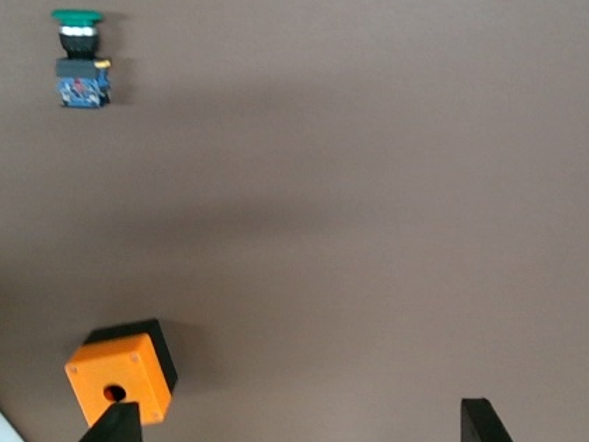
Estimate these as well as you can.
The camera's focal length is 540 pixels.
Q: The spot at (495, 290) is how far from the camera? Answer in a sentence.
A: The z-distance from the camera to the spot at (495, 290) is 540 mm.
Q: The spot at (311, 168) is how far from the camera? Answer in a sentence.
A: The z-distance from the camera to the spot at (311, 168) is 506 mm.
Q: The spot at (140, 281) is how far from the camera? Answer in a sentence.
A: The z-distance from the camera to the spot at (140, 281) is 554 mm.
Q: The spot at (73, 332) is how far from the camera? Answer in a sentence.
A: The z-distance from the camera to the spot at (73, 332) is 577 mm.
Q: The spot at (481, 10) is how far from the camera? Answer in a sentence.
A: The z-distance from the camera to the spot at (481, 10) is 451 mm.
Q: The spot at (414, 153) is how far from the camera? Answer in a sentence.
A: The z-distance from the camera to the spot at (414, 153) is 496 mm.
